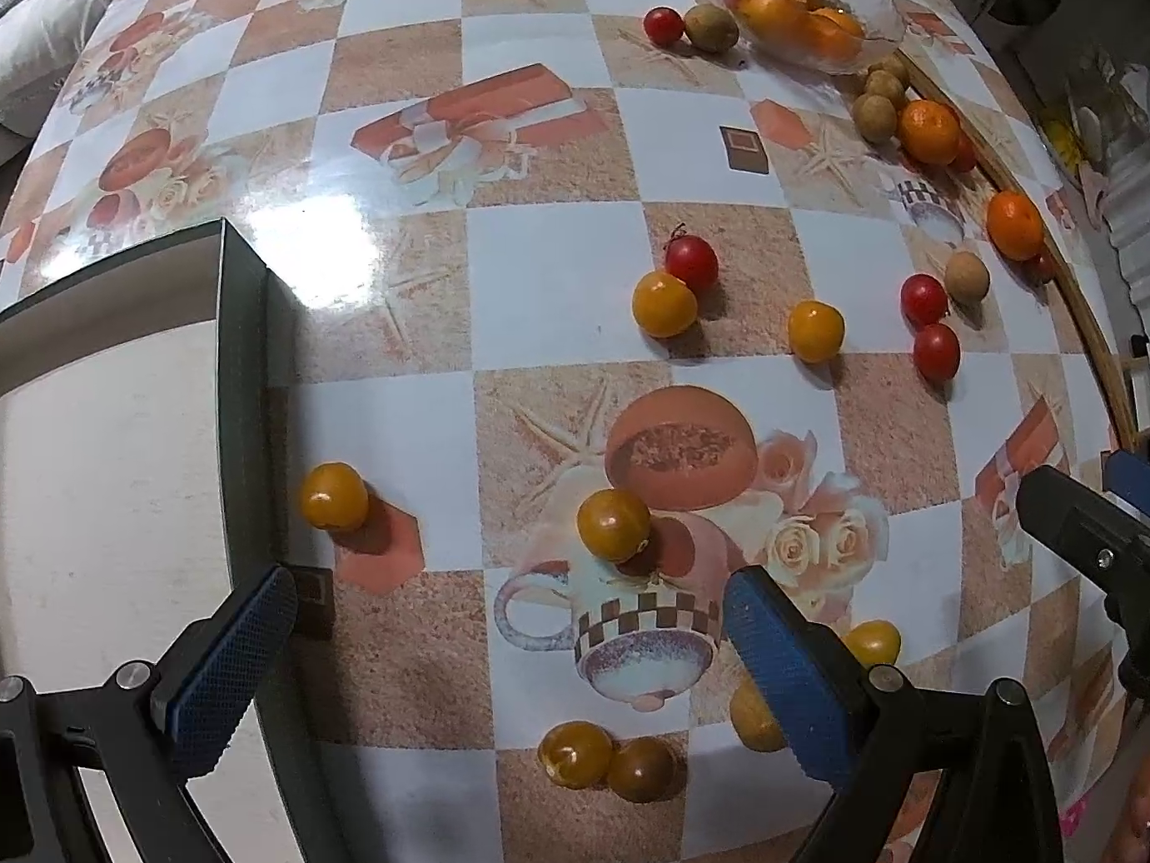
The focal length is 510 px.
- gripper opening for the yellow tomato at (614, 525): 2.1cm
- the yellow tomato at (614, 525) or the dark-rimmed empty box at (102, 481) nearer camera: the yellow tomato
